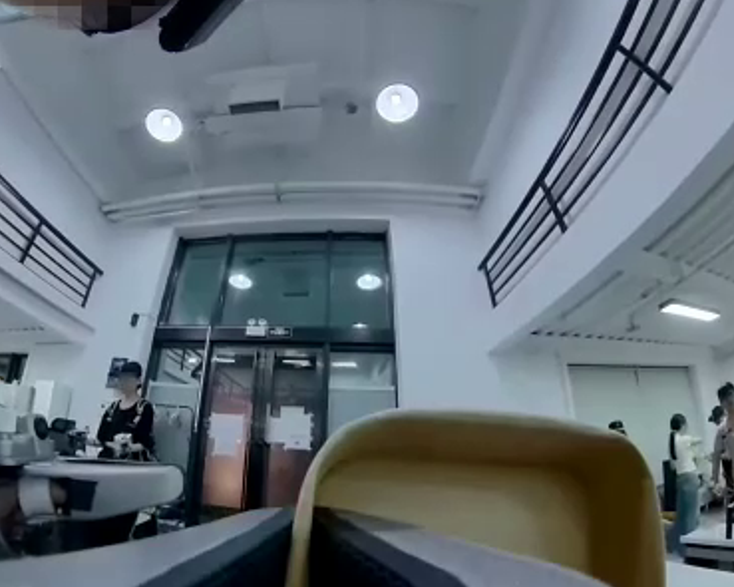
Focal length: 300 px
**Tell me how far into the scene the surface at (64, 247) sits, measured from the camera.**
9.9 ft

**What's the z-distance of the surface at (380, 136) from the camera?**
14.2 ft

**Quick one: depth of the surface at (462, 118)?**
13.2 ft

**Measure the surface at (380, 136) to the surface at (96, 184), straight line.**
14.3 ft

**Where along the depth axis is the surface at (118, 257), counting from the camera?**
12.8 ft

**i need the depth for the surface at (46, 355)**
9.7 ft

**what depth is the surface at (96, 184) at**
11.6 ft

